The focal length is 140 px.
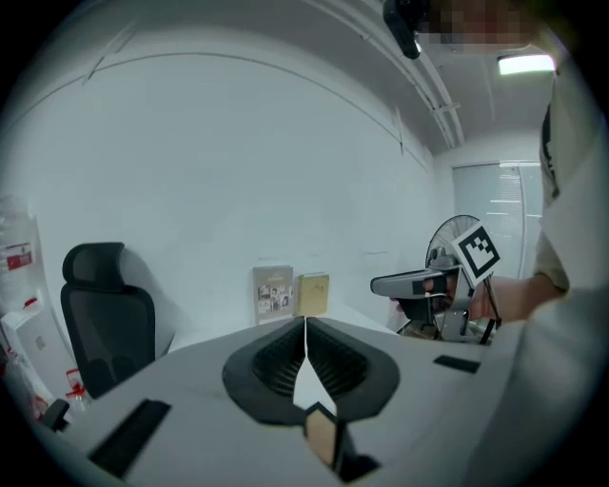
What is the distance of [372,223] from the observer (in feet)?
3.156

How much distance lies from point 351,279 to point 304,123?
3.223 feet

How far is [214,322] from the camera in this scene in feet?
1.764

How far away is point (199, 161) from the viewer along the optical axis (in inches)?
18.31

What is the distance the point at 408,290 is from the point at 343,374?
6.51 inches

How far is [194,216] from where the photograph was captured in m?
0.484

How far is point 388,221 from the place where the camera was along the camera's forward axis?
1066 mm

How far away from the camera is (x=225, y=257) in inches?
21.71

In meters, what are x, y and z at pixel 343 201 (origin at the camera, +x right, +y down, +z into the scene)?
(0.239, -0.257, 0.821)

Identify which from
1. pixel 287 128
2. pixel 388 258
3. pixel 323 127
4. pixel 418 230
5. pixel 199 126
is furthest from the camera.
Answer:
pixel 418 230

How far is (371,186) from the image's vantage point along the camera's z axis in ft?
3.073

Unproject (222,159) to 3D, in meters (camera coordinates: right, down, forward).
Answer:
(-0.344, -0.358, 0.507)

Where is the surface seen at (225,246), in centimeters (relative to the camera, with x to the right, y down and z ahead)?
(-32.5, 1.1, 55.0)

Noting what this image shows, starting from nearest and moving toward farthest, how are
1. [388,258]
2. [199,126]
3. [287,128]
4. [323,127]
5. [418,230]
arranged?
[199,126], [287,128], [323,127], [388,258], [418,230]

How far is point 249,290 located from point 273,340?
0.601 m

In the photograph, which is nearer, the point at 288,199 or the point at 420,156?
the point at 288,199

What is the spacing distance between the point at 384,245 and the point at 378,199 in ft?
1.216

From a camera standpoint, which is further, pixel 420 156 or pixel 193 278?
pixel 420 156

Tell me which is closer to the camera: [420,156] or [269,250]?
[269,250]

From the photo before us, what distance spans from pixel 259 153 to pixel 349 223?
24.63 inches

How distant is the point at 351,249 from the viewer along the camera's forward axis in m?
0.877

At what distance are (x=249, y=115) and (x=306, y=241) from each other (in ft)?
2.260

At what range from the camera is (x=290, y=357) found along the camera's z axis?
0.272 feet
